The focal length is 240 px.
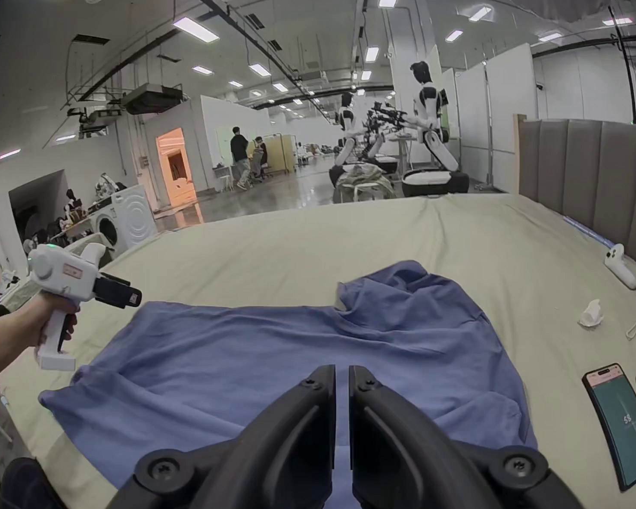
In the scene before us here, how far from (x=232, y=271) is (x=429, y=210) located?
637 mm

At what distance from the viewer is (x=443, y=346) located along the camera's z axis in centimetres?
25.3

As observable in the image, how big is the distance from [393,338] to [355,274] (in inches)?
7.35

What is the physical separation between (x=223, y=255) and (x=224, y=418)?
20.26 inches

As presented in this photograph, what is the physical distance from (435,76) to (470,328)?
3507 millimetres

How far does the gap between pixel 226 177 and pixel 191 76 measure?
2929 mm

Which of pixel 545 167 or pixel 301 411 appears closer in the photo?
pixel 301 411

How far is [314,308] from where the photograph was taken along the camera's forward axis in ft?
1.241

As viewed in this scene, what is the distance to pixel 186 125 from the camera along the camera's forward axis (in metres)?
5.198

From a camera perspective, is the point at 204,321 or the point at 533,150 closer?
the point at 204,321

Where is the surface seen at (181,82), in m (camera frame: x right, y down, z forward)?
(-3.544, -4.371, 4.631)

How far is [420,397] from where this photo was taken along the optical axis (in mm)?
207

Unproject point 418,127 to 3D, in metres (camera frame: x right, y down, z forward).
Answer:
(0.955, -1.260, 2.067)

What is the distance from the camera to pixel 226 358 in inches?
12.13

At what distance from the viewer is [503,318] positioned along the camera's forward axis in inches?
10.74

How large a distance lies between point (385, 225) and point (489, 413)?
0.573m

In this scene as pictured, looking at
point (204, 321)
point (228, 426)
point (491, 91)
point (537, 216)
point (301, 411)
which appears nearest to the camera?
point (301, 411)

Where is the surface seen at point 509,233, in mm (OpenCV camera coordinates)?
(499, -63, 510)

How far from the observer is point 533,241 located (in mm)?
446

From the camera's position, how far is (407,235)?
1.957ft

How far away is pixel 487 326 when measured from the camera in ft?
0.847

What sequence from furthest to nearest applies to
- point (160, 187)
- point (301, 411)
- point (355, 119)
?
point (160, 187) > point (355, 119) > point (301, 411)

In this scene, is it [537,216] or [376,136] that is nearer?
[537,216]
